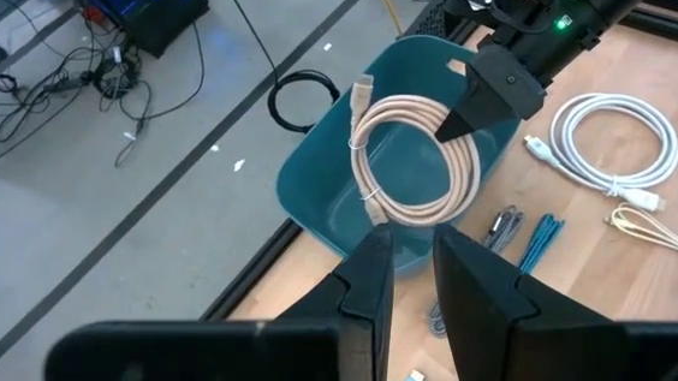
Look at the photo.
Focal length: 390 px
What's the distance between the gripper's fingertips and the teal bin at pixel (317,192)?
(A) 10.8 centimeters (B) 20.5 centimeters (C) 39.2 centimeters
C
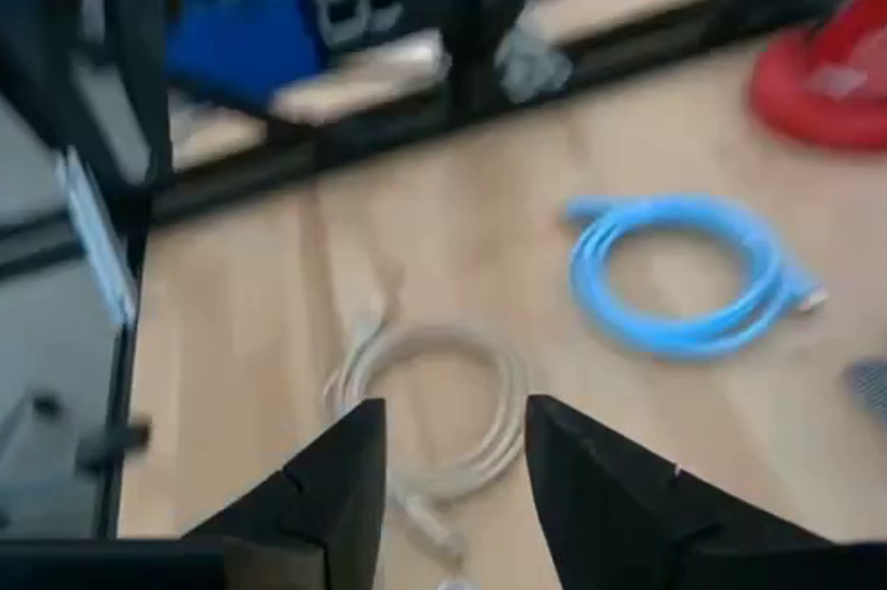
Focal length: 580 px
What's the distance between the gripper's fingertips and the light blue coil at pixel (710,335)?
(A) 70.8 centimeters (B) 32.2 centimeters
B
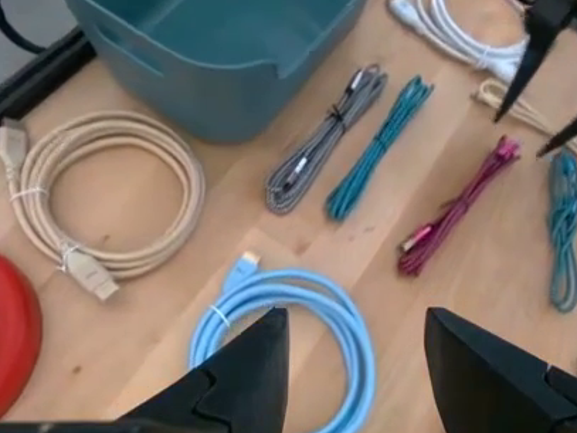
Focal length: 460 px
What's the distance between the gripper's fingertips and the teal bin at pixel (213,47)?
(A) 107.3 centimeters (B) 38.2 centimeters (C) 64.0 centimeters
B
